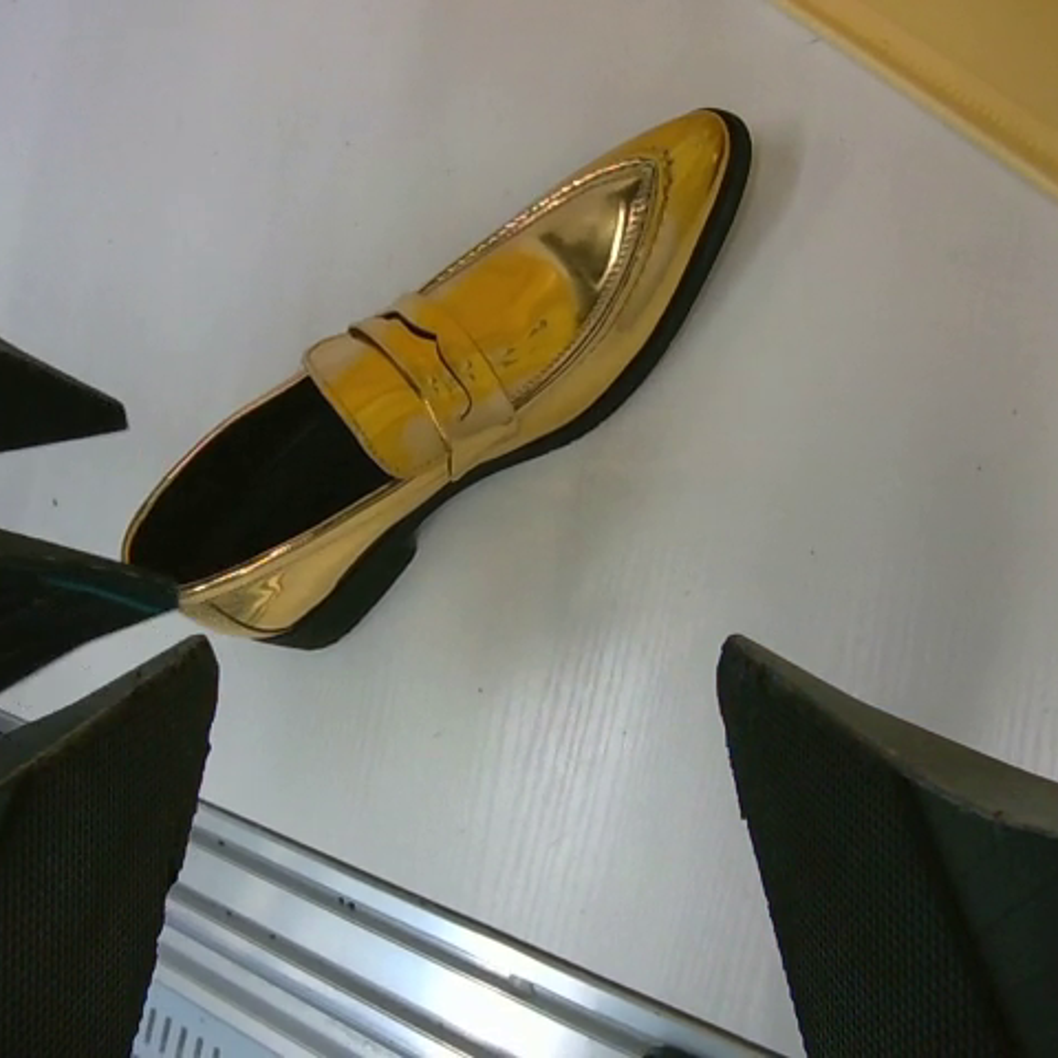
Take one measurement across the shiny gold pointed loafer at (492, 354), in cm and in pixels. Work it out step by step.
True size: about 26.9 cm
Opposite edges: (184, 610), (748, 143)
Apparent size = sqrt((748 - 184)^2 + (610 - 143)^2) = 732 px
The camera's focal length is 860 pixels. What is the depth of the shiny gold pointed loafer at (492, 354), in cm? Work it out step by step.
Distance = focal length * true size / apparent size = 860 * 26.9 / 732 = 31.6 cm
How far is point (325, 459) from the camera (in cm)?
33.5
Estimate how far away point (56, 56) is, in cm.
57.8
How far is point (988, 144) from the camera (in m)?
0.301
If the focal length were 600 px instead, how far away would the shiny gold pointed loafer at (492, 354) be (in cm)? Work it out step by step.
Distance = focal length * true size / apparent size = 600 * 26.9 / 732 = 22.0 cm
